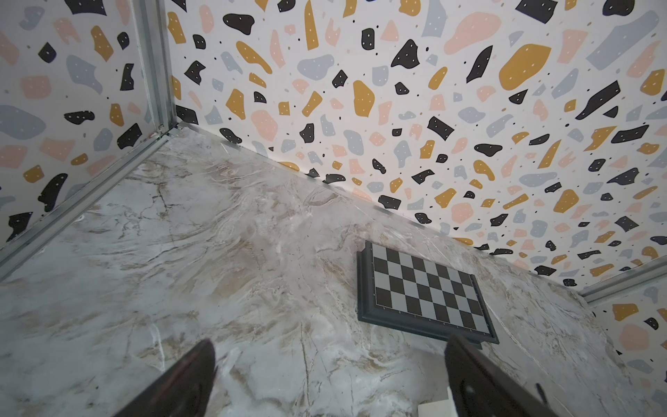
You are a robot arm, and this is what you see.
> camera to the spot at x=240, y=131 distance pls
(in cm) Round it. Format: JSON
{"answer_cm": 51}
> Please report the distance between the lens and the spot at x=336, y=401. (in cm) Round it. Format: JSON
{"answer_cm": 29}
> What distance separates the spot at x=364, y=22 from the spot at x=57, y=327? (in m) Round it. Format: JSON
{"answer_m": 0.53}
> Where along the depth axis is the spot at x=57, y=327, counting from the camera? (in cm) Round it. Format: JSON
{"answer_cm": 24}
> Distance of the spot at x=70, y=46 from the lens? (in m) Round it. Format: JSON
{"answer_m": 0.30}
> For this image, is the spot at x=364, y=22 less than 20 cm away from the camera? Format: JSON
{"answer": false}
